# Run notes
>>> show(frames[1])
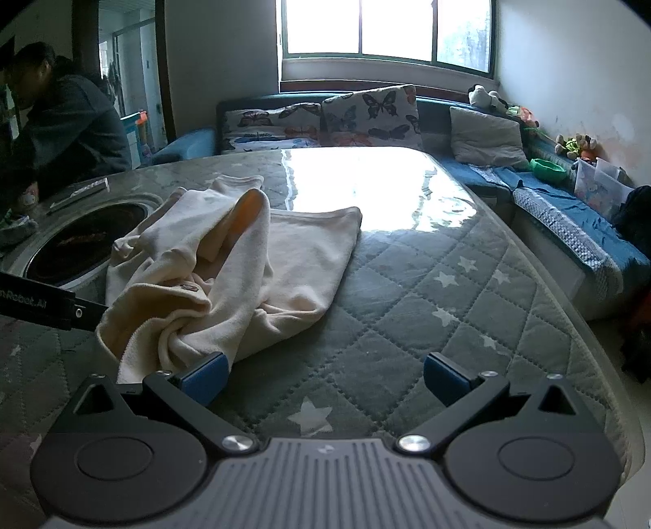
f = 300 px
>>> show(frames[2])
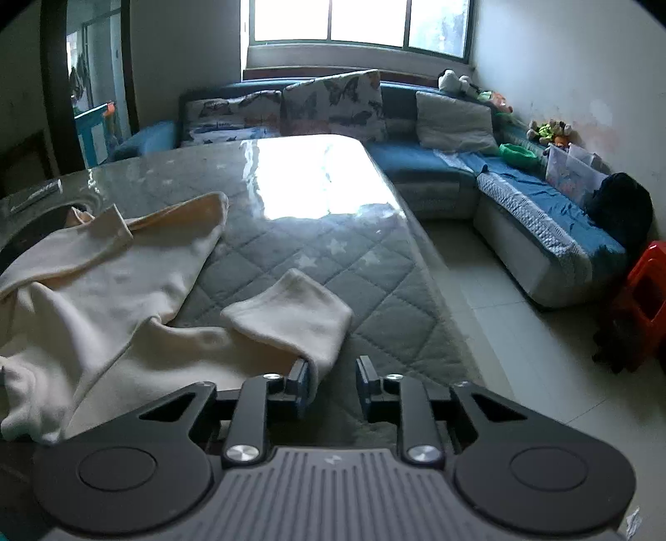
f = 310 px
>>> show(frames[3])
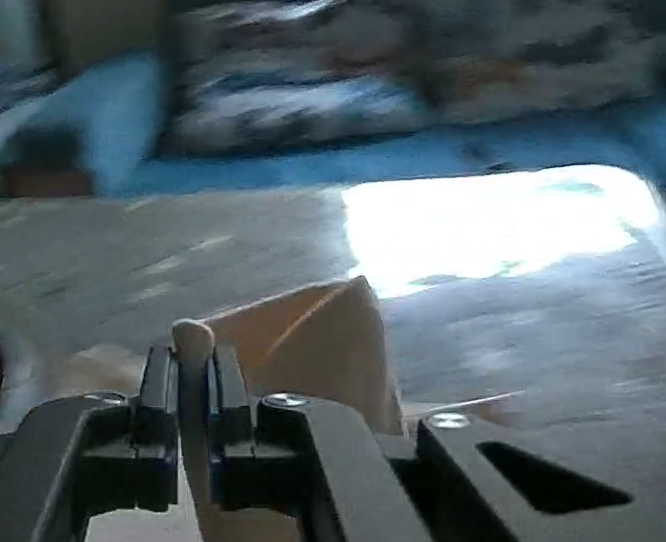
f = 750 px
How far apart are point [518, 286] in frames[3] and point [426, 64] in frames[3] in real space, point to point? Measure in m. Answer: 1.516
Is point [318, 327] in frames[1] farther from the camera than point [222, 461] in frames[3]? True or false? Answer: True
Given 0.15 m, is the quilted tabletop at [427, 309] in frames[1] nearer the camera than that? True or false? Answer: False
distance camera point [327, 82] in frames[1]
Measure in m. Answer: 2.025
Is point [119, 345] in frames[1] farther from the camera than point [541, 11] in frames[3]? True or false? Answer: False
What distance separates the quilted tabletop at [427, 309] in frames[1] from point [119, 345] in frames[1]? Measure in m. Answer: 0.234
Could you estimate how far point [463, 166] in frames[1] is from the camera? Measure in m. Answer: 1.721
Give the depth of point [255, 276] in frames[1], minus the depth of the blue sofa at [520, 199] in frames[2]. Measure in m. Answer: -1.102
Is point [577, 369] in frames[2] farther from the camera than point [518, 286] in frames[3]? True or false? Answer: True
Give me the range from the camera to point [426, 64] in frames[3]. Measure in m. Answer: 1.969
